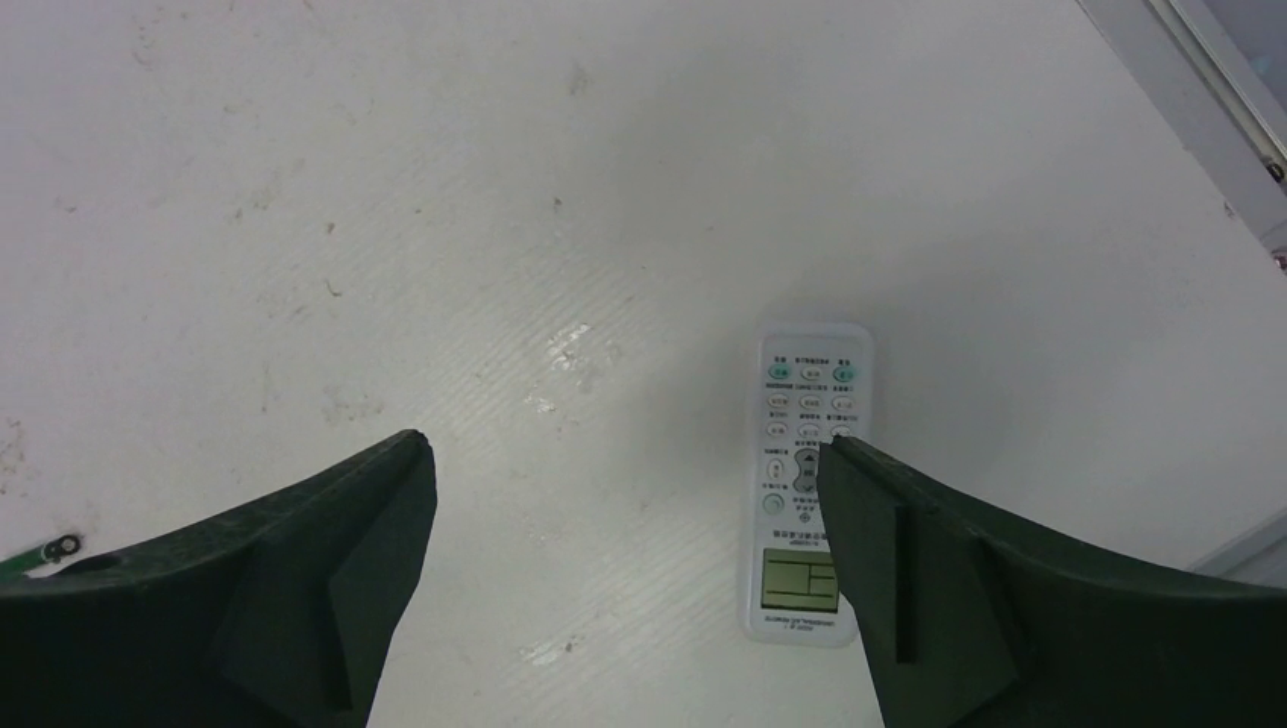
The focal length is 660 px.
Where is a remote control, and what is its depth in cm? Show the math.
Pixel: (811, 390)
Edge pixels: (794, 644), (816, 323)
Size in pixels = sqrt((816 - 794)^2 + (644 - 323)^2) = 322 px
True size: about 13.1 cm
Distance = focal length * true size / size in pixels = 660 * 13.1 / 322 = 26.9 cm
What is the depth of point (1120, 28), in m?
0.269
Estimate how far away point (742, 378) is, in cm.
28.5
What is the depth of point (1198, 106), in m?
0.267
